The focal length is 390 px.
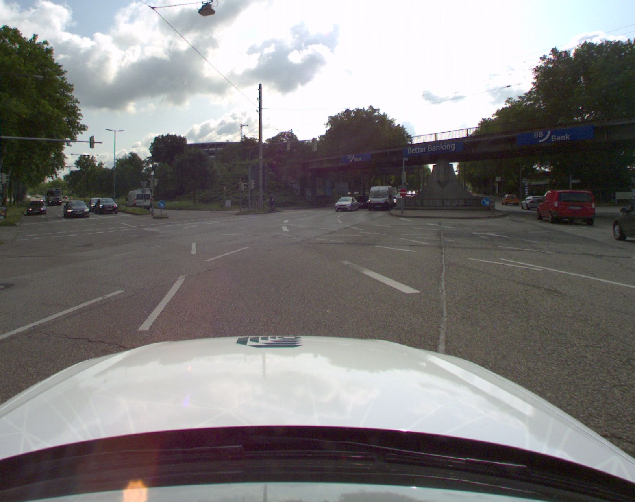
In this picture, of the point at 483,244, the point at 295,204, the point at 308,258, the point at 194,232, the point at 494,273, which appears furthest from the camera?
the point at 295,204

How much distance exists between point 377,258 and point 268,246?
4.91 metres

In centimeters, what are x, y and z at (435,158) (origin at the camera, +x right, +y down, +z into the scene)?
(1155, -922, 4064)

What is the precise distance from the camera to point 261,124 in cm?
3964

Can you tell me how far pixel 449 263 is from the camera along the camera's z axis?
981 cm

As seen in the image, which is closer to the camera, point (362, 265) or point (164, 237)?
point (362, 265)

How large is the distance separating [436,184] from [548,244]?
26.4 metres

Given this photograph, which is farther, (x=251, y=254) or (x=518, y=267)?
(x=251, y=254)

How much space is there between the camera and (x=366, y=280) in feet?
25.2

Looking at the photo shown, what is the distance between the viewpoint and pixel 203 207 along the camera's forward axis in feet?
188

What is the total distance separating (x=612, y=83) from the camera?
5287 cm

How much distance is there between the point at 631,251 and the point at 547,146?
2274cm

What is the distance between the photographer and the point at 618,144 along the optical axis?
32543 millimetres

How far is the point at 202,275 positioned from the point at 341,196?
69551 millimetres

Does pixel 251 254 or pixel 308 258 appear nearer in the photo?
pixel 308 258

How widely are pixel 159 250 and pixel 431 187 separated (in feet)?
106

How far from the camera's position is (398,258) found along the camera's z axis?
10.4 meters

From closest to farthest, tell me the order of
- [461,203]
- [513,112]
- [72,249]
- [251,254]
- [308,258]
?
[308,258], [251,254], [72,249], [461,203], [513,112]

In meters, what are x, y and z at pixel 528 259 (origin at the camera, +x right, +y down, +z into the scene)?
(5.03, 0.12, 10.62)

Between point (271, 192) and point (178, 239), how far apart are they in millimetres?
40139

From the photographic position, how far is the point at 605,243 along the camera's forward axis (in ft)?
50.9

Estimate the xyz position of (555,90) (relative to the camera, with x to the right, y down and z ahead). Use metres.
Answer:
(35.58, -24.37, 62.41)

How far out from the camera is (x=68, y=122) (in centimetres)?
3073
